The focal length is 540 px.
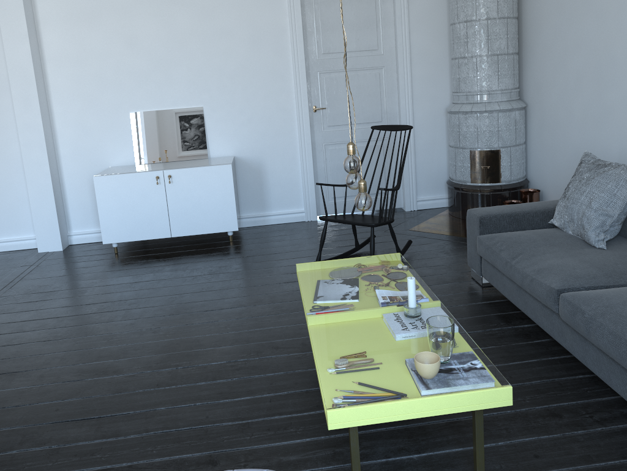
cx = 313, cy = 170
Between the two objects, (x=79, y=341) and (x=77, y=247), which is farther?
(x=77, y=247)

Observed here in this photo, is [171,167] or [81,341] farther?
[171,167]

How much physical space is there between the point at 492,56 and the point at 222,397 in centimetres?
369

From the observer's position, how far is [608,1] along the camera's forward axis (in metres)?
3.75

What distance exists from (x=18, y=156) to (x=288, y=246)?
108 inches

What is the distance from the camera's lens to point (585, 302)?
2351 mm

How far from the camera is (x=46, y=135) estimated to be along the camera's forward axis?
5002 mm

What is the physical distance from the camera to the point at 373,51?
5.39 m

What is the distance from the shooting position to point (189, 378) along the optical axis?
268 cm

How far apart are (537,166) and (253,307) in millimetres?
2985

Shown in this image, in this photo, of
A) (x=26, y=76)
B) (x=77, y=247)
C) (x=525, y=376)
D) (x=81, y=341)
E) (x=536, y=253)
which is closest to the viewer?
(x=525, y=376)

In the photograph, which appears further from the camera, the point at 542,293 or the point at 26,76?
the point at 26,76

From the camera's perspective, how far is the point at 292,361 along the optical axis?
9.09 feet

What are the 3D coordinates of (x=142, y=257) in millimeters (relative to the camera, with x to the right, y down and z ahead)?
(-1490, 757, 4712)

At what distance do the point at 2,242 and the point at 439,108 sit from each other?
14.8ft

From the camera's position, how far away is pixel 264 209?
215 inches

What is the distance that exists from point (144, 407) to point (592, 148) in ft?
11.6

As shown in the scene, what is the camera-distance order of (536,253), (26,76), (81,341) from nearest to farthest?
(536,253), (81,341), (26,76)

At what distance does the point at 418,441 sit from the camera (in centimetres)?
210

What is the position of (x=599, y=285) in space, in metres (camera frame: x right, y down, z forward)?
(1.34, 0.54, 2.53)

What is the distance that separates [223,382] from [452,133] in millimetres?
3363

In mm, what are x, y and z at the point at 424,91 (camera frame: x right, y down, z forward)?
(1115, -806, 5438)

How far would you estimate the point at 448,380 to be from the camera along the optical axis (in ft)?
33.9
